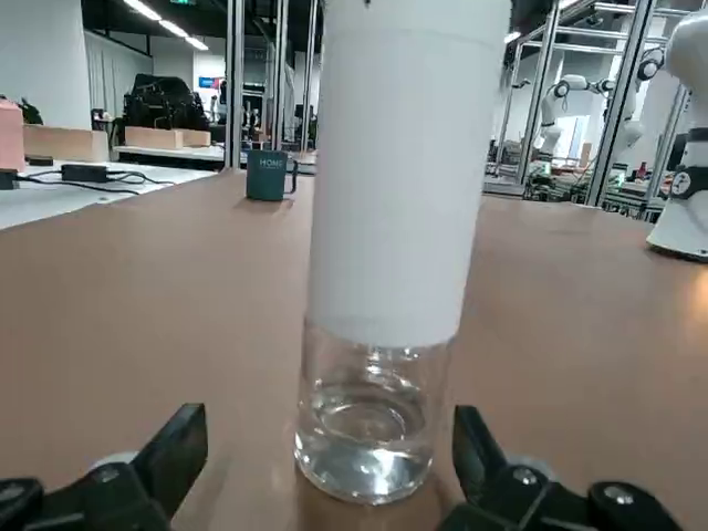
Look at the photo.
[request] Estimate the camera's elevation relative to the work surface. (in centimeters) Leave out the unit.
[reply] 13.4
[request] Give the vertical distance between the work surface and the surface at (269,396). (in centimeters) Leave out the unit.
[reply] 0.0
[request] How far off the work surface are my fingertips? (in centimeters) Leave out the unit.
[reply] 4.0
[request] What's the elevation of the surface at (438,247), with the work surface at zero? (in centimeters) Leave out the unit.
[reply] 10.5
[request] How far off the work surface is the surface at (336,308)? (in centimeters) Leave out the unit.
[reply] 8.1
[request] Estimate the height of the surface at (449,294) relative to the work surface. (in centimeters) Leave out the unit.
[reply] 8.8
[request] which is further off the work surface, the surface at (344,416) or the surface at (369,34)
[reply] surface at (369,34)
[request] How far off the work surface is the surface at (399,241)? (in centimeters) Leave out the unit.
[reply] 10.6
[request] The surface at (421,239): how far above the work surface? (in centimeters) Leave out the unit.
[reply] 10.7
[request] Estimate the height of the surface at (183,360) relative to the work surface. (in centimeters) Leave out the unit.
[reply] 0.0
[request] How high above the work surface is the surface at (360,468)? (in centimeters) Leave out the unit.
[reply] 1.9
